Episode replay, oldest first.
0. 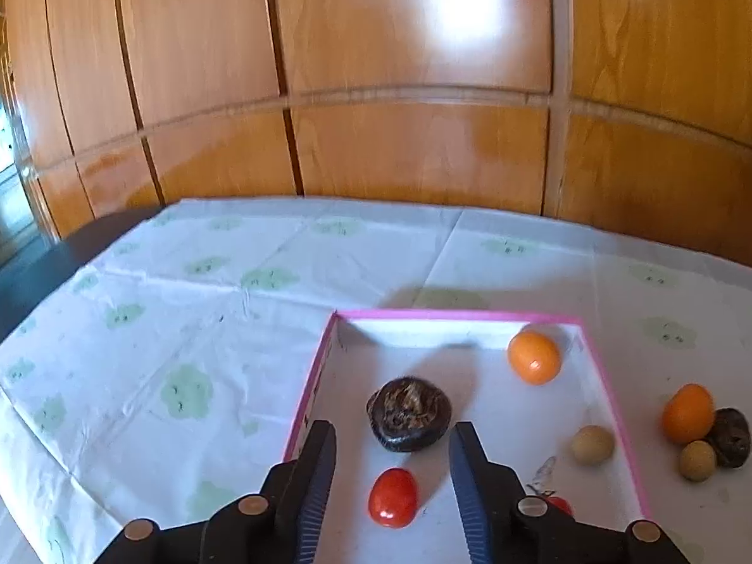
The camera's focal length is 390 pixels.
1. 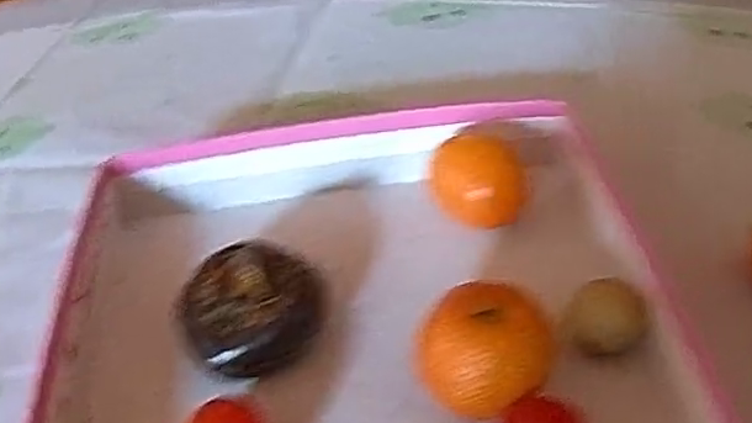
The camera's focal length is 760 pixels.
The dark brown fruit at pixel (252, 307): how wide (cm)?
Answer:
About 4.7 cm.
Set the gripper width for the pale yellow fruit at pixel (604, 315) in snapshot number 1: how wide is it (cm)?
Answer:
About 2.7 cm.
